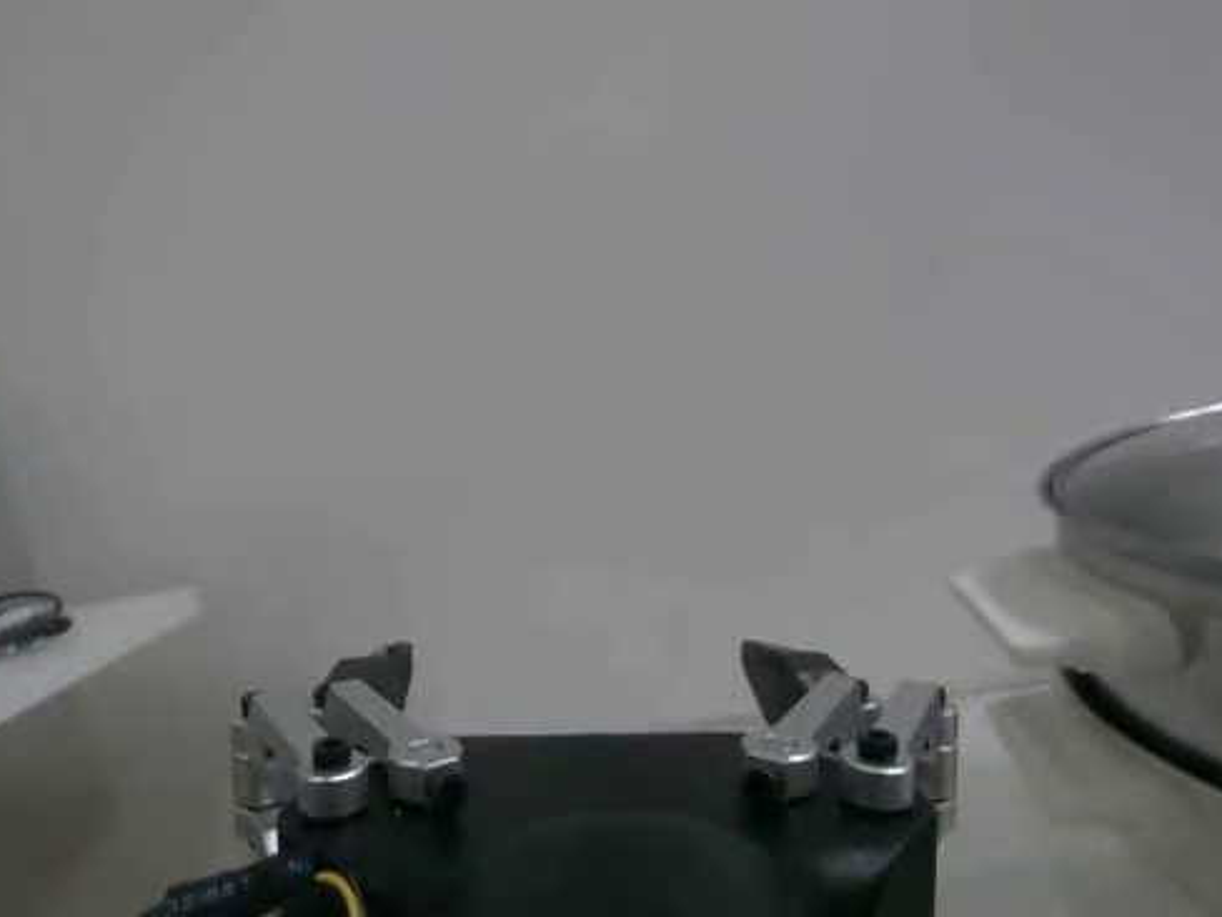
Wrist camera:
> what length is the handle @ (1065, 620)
7.2 cm
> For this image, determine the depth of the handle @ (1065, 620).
26.6 cm
